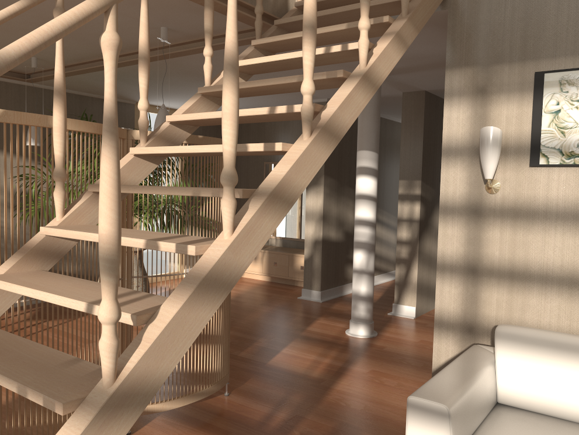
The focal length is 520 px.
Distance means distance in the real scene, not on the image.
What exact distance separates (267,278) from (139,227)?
192 cm

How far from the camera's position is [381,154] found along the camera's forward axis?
24.1 ft

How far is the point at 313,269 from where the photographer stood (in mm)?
6262

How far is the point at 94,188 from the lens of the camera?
2167 millimetres

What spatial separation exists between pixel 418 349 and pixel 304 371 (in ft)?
3.84

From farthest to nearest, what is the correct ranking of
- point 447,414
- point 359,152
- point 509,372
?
1. point 359,152
2. point 509,372
3. point 447,414

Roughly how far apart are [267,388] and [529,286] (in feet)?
5.88

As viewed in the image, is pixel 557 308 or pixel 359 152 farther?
pixel 359 152

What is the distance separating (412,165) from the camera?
549 cm

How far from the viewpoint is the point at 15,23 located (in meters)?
3.72

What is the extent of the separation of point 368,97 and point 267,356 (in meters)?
2.57

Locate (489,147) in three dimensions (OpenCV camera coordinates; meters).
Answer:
(1.05, -0.37, 2.71)

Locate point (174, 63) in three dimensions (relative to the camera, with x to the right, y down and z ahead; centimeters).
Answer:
(-99, -133, 448)

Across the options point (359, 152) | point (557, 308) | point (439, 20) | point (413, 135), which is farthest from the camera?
point (413, 135)

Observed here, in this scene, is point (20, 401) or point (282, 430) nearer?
point (20, 401)

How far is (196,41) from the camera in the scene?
402cm

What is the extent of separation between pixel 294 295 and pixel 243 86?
4338 millimetres

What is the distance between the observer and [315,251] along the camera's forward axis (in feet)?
20.5

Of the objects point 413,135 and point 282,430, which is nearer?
point 282,430

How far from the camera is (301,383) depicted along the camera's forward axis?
11.8 ft

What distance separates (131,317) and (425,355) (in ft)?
11.1

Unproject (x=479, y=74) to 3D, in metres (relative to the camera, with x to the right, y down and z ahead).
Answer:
(1.06, -0.79, 2.87)

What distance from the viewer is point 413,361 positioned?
414 centimetres
